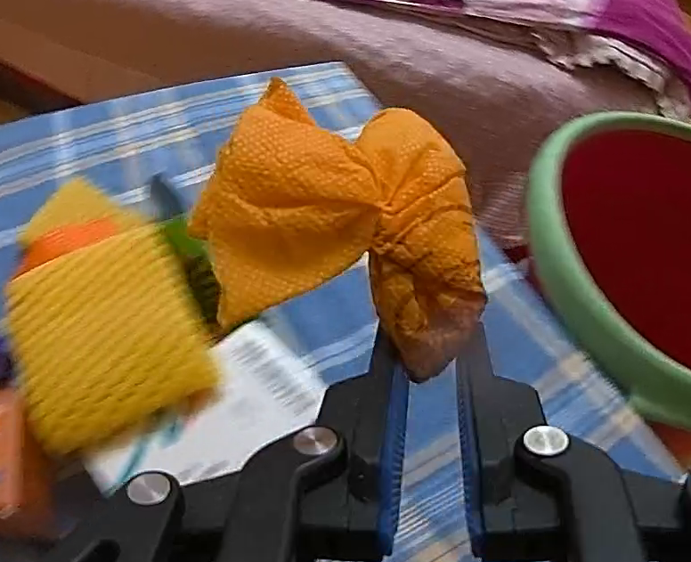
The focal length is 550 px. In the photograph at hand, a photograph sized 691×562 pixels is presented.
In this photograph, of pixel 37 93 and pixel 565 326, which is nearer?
pixel 565 326

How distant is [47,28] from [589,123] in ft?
3.675

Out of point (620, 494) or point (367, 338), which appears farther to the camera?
point (367, 338)

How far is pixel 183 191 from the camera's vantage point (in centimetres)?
32.7

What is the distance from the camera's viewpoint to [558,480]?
0.072m

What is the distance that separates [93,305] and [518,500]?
178 millimetres

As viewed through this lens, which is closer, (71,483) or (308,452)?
(308,452)

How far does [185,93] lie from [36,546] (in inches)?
13.06

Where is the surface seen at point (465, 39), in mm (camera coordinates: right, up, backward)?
(159, 329, -683)

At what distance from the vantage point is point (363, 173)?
0.104m

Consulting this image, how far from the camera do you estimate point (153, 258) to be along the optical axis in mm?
215

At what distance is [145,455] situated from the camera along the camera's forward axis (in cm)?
18.5

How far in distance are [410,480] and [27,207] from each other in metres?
0.275

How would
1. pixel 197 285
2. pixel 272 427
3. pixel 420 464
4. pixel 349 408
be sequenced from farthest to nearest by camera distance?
1. pixel 197 285
2. pixel 420 464
3. pixel 272 427
4. pixel 349 408

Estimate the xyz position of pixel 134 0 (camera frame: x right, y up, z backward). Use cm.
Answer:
(-39.1, 46.6, -81.8)

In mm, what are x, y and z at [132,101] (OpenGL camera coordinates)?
(-169, 130, -386)

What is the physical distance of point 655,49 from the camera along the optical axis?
0.574 metres

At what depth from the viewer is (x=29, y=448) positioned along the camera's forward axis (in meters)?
0.177

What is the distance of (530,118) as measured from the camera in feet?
2.147

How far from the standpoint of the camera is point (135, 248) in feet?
0.711

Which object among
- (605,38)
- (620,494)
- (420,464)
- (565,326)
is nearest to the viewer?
(620,494)

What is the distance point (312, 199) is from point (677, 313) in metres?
0.472

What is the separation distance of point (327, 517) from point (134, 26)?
97.6 centimetres
